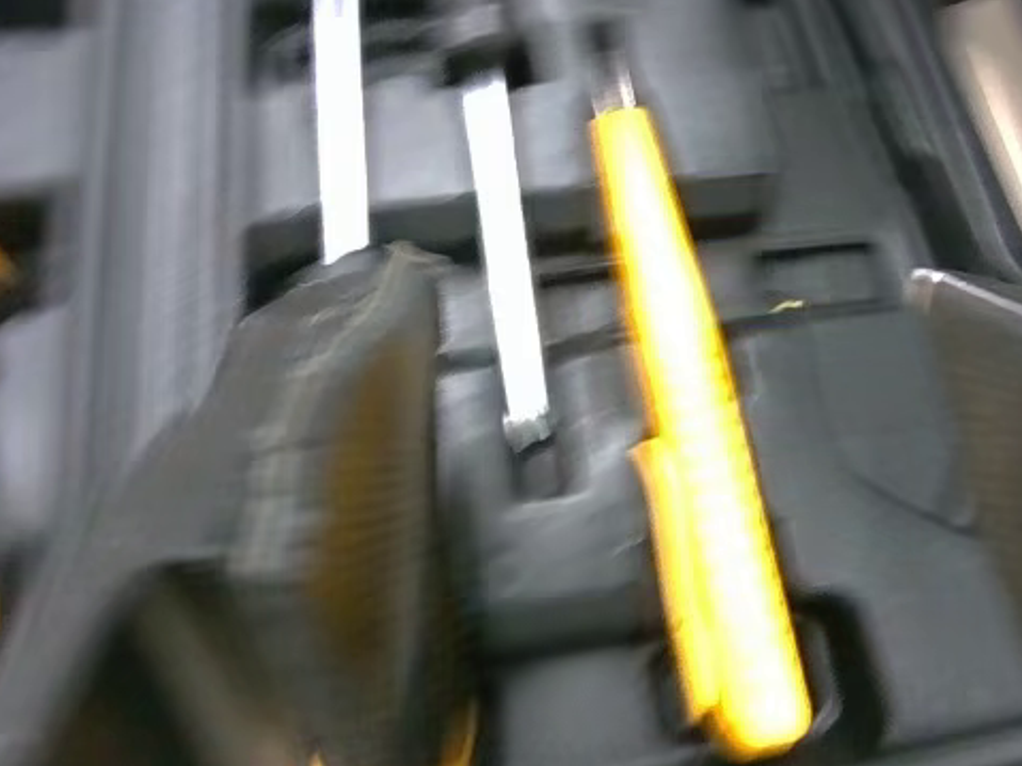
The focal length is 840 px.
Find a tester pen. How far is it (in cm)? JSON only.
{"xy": [692, 506], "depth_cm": 12.1}
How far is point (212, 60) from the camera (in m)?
0.15
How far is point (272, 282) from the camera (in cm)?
13.8
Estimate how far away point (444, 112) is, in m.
0.15
